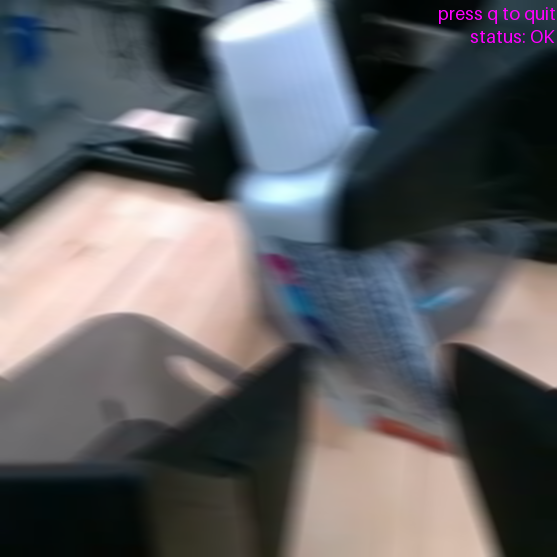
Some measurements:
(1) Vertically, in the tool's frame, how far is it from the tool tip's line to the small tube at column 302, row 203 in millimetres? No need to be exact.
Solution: 42 mm up
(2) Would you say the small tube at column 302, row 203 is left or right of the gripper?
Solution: left
